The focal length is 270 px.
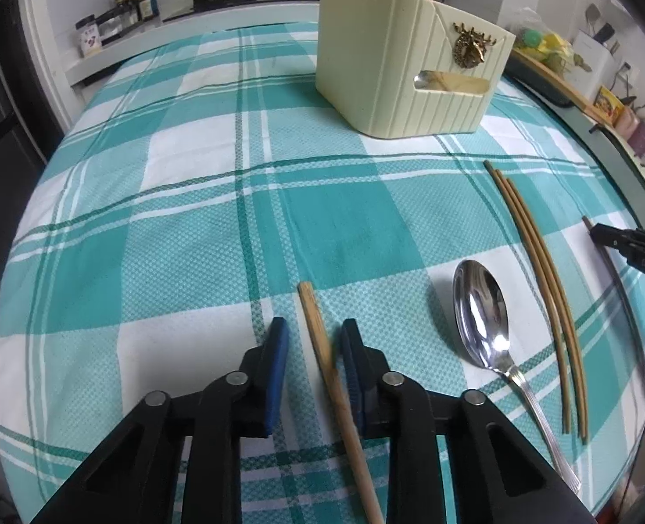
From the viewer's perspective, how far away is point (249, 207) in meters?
0.158

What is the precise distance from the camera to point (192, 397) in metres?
0.071

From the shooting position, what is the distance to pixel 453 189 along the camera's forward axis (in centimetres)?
17.9

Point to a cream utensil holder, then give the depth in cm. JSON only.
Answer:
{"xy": [394, 70], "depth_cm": 14.8}

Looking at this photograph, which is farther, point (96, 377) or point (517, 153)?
point (517, 153)

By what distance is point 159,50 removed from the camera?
0.351m

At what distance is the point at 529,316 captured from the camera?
5.21 inches

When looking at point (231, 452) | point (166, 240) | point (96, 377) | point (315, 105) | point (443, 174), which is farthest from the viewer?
point (315, 105)

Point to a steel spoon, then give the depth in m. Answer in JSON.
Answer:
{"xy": [482, 316], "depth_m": 0.111}

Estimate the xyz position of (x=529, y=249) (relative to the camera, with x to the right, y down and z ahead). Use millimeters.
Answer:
(155, -9, 158)

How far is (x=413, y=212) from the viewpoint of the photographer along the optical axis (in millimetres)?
165

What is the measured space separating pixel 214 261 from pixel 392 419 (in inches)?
4.54

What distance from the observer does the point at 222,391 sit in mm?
70

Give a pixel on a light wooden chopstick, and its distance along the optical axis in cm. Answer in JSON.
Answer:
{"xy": [315, 318], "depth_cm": 12.6}

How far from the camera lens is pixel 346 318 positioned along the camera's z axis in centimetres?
12.8

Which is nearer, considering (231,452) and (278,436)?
(231,452)

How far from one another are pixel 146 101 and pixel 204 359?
0.313 metres

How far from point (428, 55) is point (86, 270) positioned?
0.274 metres

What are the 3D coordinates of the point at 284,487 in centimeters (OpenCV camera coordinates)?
(-1.5, 9.8, 8.7)

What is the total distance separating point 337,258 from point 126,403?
13.7 cm
